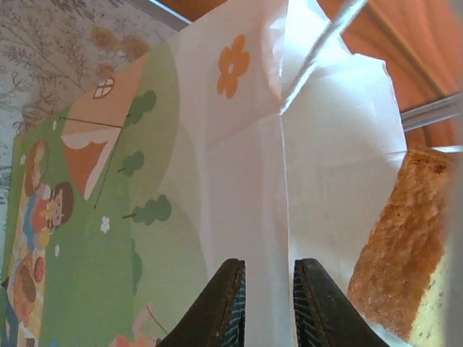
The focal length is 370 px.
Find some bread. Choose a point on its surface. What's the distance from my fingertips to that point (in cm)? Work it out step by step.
Where the fingertips would meet: at (270, 274), depth ≈ 9.6 cm
Bread: at (398, 278), depth ≈ 18.7 cm
Ahead = object depth - fingertip depth = 18.7 - 9.6 = 9.1 cm
Right of the fingertips ≈ 6.7 cm
Down from the fingertips ≈ 3.4 cm
Total distance = sqrt(ahead^2 + right^2 + down^2) = sqrt(9.1^2 + 6.7^2 + 3.4^2) = 11.8 cm
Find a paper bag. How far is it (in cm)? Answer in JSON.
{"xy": [174, 172], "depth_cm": 16.4}
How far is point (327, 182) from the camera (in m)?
0.229
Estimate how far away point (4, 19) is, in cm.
31.4
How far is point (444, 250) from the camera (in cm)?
18.4
